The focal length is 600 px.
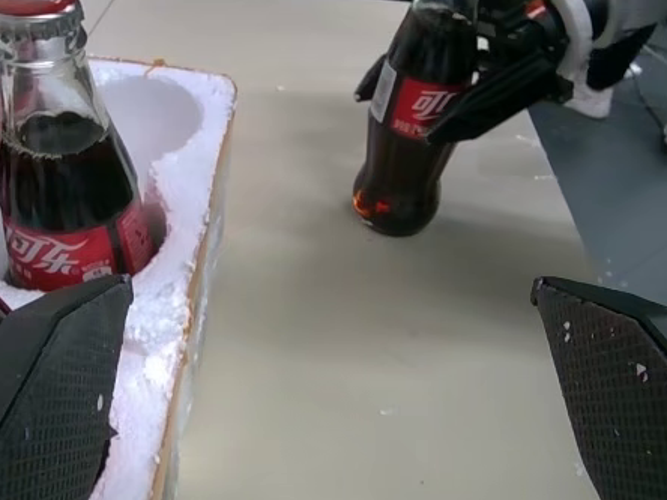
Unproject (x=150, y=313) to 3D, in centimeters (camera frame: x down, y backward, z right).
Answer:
(2.0, -18.3, -5.8)

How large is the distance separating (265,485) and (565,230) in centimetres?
26.6

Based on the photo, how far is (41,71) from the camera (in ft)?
0.53

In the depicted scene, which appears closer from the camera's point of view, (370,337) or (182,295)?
(182,295)

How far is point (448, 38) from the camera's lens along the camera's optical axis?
0.30 m

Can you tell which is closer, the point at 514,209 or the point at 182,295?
the point at 182,295

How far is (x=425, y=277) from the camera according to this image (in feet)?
1.16

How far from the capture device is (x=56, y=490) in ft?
0.22

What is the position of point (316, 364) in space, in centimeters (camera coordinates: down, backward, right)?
(5.6, -29.4, -0.9)

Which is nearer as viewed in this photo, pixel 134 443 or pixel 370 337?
pixel 134 443

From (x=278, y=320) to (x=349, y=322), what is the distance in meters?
0.04

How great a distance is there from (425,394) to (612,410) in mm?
215

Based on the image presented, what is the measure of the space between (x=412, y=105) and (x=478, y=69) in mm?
39

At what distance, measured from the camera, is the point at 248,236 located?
1.152 feet

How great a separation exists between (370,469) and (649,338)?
0.20 metres

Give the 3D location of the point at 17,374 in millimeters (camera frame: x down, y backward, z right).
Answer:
(14, -62, -35)

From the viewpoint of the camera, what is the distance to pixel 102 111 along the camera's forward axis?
18.5 centimetres

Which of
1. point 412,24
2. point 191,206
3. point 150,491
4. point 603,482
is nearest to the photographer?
point 603,482

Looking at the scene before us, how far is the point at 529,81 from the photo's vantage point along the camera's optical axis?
301mm

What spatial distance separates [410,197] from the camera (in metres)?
0.35

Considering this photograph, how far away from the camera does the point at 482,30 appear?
0.31 m

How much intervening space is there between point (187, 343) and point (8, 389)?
125 millimetres

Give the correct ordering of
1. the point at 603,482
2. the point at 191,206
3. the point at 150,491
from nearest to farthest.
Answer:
the point at 603,482 < the point at 150,491 < the point at 191,206
